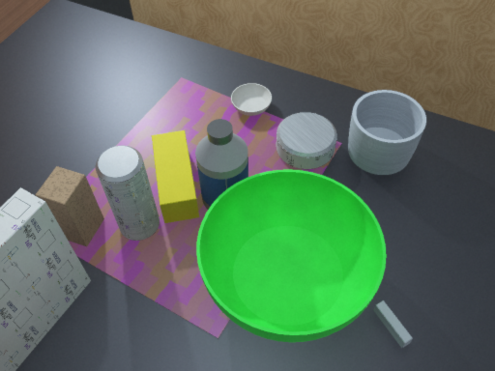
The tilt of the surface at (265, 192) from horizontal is 71°.
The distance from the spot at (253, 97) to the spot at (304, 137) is 0.14 m.
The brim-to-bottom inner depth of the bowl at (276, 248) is 0.07 m.
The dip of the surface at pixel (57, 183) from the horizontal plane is 0°.
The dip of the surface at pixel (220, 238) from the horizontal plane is 56°.
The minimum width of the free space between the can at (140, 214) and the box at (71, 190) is 0.02 m.
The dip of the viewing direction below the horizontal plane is 54°.
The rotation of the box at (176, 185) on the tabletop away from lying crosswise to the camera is 79°.
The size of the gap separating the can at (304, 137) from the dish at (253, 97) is 0.04 m.
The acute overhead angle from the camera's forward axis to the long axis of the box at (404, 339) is 28°.
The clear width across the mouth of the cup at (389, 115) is 0.09 m.
